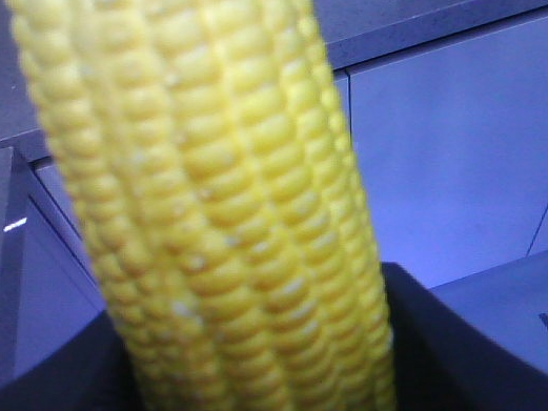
the spot at (360, 342)/the spot at (388, 52) closer to camera: the spot at (360, 342)
distance from camera to the spot at (372, 327): 3.7 inches
distance the spot at (14, 130) to the spot at (388, 52): 17.3 inches
the spot at (369, 237) distance to camera: 3.7 inches
